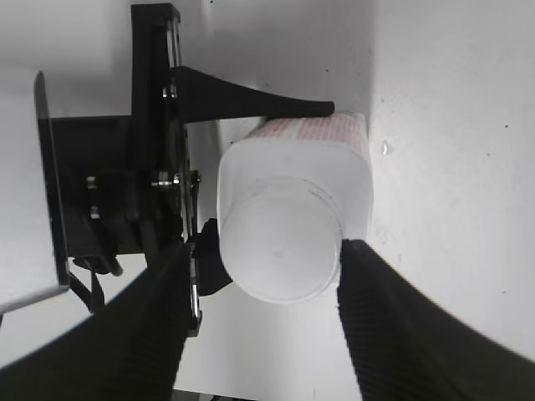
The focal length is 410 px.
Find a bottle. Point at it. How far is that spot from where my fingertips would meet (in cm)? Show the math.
Where the fingertips would meet: at (265, 271), depth ≈ 12.1 cm
Bottle: at (296, 185), depth ≈ 12.7 cm
Forward = object depth - fingertip depth = 12.7 - 12.1 = 0.6 cm
Right of the fingertips ≈ 0.9 cm
Down from the fingertips ≈ -2.5 cm
Distance = √(forward² + right² + down²) = √(0.6² + 0.9² + (-2.5)²) = 2.7 cm
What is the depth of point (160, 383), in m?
0.092
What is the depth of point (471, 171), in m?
0.225
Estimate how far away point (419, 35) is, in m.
0.205
